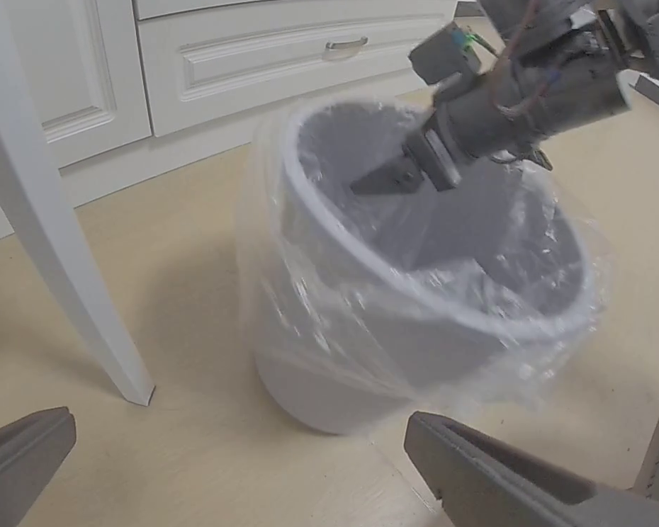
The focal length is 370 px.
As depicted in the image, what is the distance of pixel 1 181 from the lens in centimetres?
11.5

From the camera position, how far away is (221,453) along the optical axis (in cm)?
32.6

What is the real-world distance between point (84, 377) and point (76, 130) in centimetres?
32.5

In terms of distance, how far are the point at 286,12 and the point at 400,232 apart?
42.7 centimetres

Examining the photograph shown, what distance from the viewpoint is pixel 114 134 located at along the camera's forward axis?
441 millimetres

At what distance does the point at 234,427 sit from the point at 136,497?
117mm

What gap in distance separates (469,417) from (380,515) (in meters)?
0.154

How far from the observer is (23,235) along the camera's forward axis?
14.1 cm

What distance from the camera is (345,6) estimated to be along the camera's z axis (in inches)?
22.60

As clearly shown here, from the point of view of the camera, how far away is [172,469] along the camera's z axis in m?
0.304

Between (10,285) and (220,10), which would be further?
(220,10)

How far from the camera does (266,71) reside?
1.849 feet

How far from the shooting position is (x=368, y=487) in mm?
338

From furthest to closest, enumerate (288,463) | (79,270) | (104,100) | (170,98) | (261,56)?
(261,56) → (170,98) → (104,100) → (288,463) → (79,270)

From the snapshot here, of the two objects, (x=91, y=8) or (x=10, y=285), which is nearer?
(x=91, y=8)

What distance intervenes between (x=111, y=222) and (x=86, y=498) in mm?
376

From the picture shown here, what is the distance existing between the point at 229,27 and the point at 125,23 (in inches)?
6.26

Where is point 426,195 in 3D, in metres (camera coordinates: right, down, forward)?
(0.081, -0.054, 0.303)

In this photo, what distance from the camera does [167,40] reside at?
1.326ft

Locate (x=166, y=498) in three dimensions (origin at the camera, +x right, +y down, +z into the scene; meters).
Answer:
(-0.138, 0.223, 0.287)

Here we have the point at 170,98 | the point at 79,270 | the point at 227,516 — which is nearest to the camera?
the point at 79,270

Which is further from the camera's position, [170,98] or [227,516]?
[170,98]

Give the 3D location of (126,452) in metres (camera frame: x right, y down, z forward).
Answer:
(-0.187, 0.190, 0.300)
